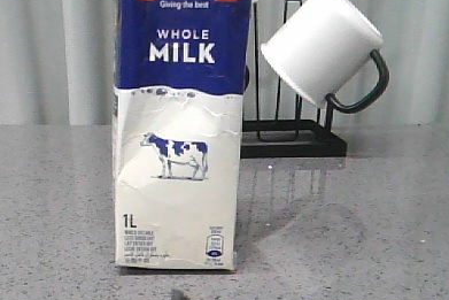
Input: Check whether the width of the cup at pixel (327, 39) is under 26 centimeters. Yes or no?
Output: yes
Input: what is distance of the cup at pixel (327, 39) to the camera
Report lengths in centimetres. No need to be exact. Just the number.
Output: 53
